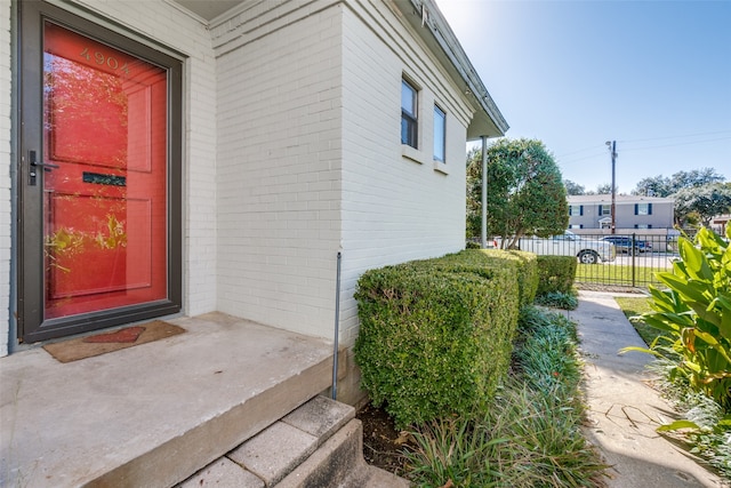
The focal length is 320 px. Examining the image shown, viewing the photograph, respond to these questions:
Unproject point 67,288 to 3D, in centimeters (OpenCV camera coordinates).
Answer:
(-247, 37, 266)

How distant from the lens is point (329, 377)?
2445 mm

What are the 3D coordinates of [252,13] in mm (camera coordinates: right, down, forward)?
(-1115, -2286, 3174)

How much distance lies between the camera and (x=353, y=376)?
284cm

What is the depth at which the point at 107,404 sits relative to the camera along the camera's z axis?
5.49 ft

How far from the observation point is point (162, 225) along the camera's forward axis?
327cm

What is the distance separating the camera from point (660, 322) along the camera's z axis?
2.99 meters

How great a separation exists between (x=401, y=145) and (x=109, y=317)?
11.0 feet

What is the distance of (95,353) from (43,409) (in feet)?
2.63

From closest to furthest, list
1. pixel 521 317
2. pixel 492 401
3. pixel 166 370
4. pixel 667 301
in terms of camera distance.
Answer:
pixel 166 370 → pixel 492 401 → pixel 667 301 → pixel 521 317

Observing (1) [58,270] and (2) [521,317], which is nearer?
(1) [58,270]

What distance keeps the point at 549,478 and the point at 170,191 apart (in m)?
3.87

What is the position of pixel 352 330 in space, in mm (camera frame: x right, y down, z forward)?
(-119, 788, 2908)

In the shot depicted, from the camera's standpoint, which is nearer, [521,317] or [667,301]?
[667,301]

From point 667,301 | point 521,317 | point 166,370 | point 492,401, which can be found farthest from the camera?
point 521,317

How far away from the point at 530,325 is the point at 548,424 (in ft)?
9.18

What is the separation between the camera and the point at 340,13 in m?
2.72

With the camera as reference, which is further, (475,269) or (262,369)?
(475,269)

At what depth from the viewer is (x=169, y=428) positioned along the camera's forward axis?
1.47 meters

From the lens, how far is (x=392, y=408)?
2447 mm

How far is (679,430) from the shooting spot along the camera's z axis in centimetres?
251

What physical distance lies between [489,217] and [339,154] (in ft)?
23.6

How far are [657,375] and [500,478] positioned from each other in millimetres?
2777
